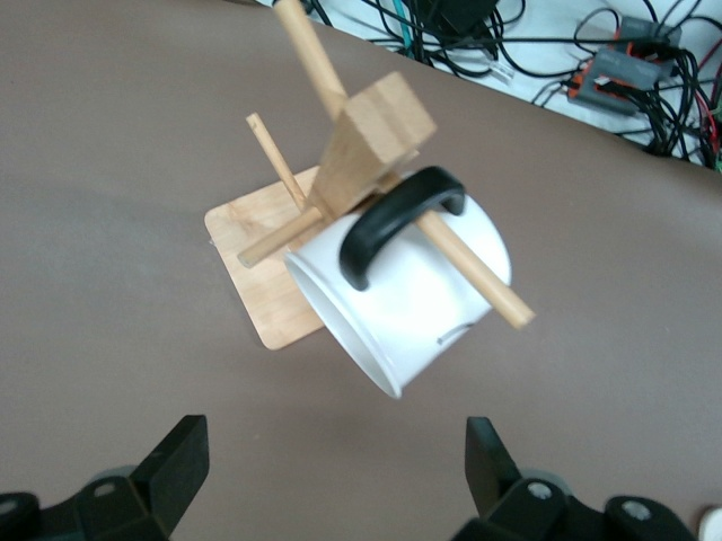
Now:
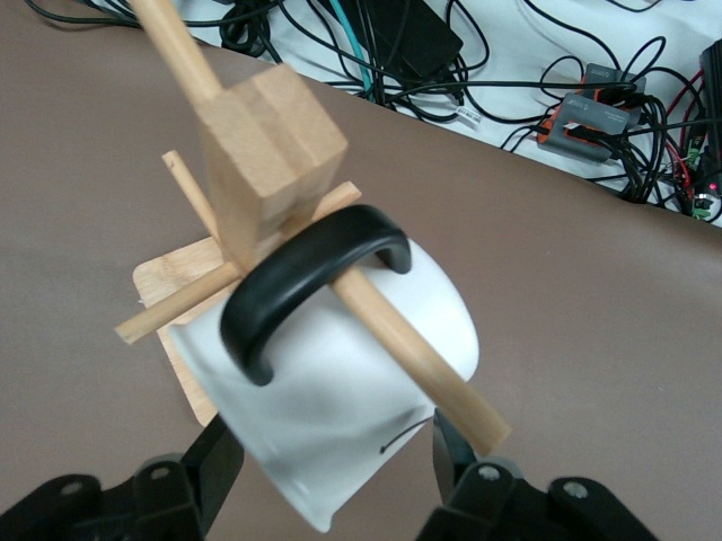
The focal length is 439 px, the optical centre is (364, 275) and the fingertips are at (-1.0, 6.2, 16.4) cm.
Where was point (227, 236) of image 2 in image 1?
[325, 186]
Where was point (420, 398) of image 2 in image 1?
[471, 304]
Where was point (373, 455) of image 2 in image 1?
[435, 344]
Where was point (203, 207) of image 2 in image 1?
[279, 162]
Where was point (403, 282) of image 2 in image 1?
[459, 221]
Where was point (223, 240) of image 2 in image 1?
[317, 190]
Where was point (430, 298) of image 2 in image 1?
[477, 232]
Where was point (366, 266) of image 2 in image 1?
[436, 210]
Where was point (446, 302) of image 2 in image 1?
[488, 236]
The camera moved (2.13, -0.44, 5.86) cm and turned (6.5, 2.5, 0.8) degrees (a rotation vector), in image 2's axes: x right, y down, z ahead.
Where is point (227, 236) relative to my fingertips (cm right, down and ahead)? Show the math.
In image 1: (325, 186)
Lens distortion: small
Without the rotation = (325, 186) rotated by (-6.5, -2.5, -0.8) degrees = (305, 237)
Parallax in x = 305 - 227 = 78 px
Pixels from centre = 305 - 364 = -59 px
Depth = (focal length * move right - pixels from centre * move ahead) / parallax = (439 * 2.13 - (-59) * 5.86) / 78 = (935.07 - (-345.74)) / 78 = 1280.81 / 78 = 16.4 cm
Right of the camera = (x - centre x) * depth / focal length = (227 - 364) * 16.4 / 439 = -5.1 cm
Down from the camera = (y - centre y) * depth / focal length = (236 - 275) * 16.4 / 439 = -1.5 cm
From the fingertips = (right, down, depth) - fingertips = (-5.1, -1.5, 16.4) - (-1.0, 6.2, 16.4) = (-4.1, -7.7, 0.0) cm
Between the fingers? no
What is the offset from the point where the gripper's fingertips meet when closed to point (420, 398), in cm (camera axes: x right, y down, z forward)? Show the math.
In image 1: (471, 304)
Lens distortion: small
Without the rotation = (471, 304) rotated by (-6.5, -2.5, -0.8) degrees = (453, 353)
Parallax in y = 353 - 398 = -45 px
Pixels from centre = 353 - 275 = 78 px
Depth = (focal length * move down - pixels from centre * move ahead) / parallax = (439 * (-0.44) - 78 * 5.86) / (-45) = (-193.16 - 457.08) / (-45) = -650.24 / (-45) = 14.4 cm
Right of the camera = (x - centre x) * depth / focal length = (420 - 364) * 14.4 / 439 = 1.8 cm
Down from the camera = (y - centre y) * depth / focal length = (398 - 275) * 14.4 / 439 = 4.0 cm
From the fingertips = (right, down, depth) - fingertips = (1.8, 4.0, 14.4) - (-1.0, 6.2, 16.4) = (2.8, -2.2, -2.0) cm
Between the fingers? no
